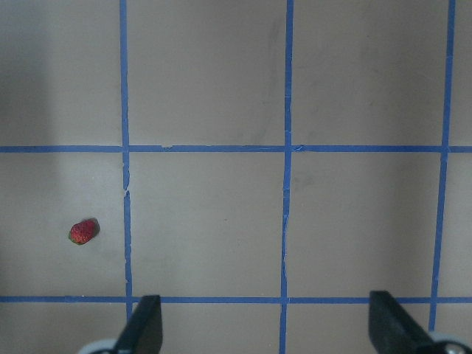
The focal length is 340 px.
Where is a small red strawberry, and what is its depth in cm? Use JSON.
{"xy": [85, 230], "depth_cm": 50.6}
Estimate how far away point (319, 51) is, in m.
0.501
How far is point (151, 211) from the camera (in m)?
0.526
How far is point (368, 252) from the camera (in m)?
0.533
